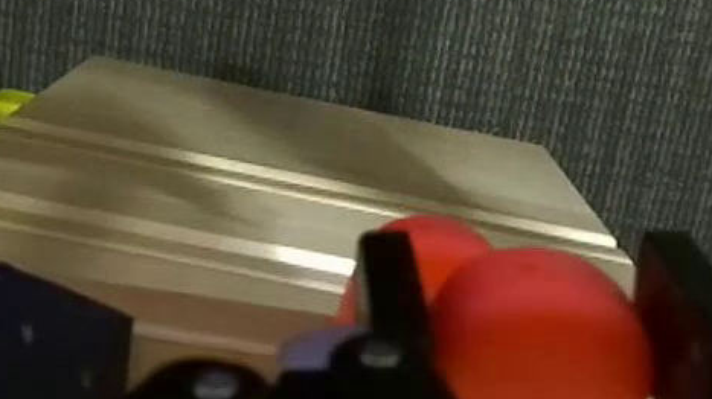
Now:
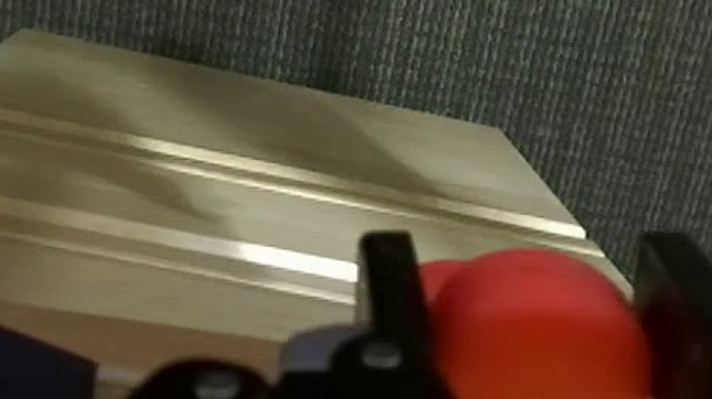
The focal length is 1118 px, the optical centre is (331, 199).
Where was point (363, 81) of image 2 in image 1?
[413, 102]
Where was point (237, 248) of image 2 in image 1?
[281, 253]
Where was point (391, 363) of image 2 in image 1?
on the gripper
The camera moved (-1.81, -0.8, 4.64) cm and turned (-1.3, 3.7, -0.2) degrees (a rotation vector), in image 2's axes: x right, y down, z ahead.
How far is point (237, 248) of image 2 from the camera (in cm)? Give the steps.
Match in image 1: (281, 253)
Lens distortion: small
Corrected for the turn = (281, 253) rotated by (1.3, -3.7, 0.2) degrees = (208, 227)
Shift in x = 208 − 237 = -29 px
Pixels from centre = 208 − 331 = -123 px
Depth = (focal length × move right − pixels from centre × move ahead) ÷ shift = (1118 × (-1.81) − (-123) × 4.64) ÷ (-29) = (-2023.58 − (-570.72)) ÷ (-29) = -1452.86 ÷ (-29) = 50.1 cm
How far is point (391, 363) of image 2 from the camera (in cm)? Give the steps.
Match in image 1: it moves with the camera, so can't triangulate
Depth ≈ 12.5 cm
